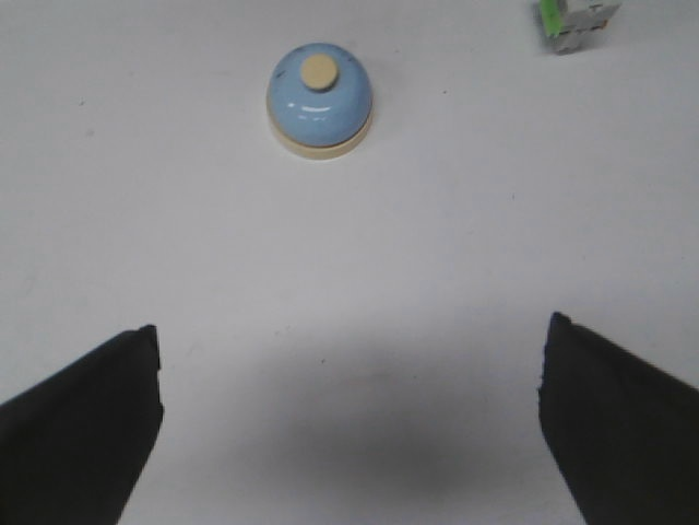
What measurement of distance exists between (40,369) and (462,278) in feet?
0.76

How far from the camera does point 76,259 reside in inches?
11.80

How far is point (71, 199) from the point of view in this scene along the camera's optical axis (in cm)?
30.8

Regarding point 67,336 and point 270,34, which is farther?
point 270,34

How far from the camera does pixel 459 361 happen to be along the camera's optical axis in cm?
29.4

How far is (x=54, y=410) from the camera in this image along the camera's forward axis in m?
0.07

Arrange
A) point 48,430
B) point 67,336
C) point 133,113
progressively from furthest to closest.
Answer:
point 133,113 → point 67,336 → point 48,430

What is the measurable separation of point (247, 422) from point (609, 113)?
28.0 cm

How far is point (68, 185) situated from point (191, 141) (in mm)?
73

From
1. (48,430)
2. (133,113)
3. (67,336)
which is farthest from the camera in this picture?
(133,113)

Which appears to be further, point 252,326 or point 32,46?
point 32,46

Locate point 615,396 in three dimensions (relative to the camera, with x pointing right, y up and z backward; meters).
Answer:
(0.039, -0.023, -0.080)

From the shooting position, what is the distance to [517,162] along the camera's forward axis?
32.3 cm

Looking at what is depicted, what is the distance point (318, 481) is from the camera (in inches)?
10.91

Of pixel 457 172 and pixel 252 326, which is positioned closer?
pixel 252 326

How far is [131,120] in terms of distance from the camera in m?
0.32

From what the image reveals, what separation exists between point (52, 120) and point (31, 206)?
5.3 cm

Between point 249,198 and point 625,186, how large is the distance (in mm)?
223

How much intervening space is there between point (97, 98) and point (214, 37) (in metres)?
0.08

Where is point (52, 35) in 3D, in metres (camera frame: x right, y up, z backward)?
(-0.183, 0.124, -0.331)

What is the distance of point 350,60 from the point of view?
0.30 metres

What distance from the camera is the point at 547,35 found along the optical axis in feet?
1.08

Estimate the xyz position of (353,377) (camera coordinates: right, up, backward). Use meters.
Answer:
(0.002, -0.075, -0.290)
